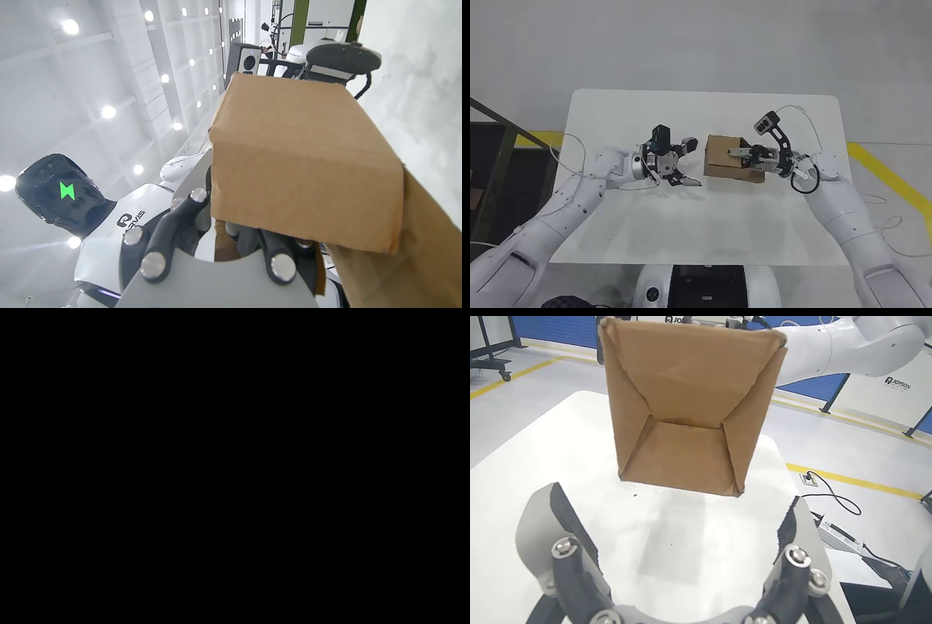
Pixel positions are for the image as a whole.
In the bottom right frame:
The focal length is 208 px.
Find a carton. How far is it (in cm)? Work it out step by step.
Location: (689, 407)
Opposite edges: (681, 489), (693, 324)
Apparent size = √((693 − 681)² + (489 − 324)²) = 165 px
Real size ≈ 8.5 cm
Distance = focal length × real size / apparent size = 208 × 8.5 / 165 = 10.7 cm
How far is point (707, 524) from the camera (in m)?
0.330
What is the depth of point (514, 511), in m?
0.274
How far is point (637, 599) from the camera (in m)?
0.229
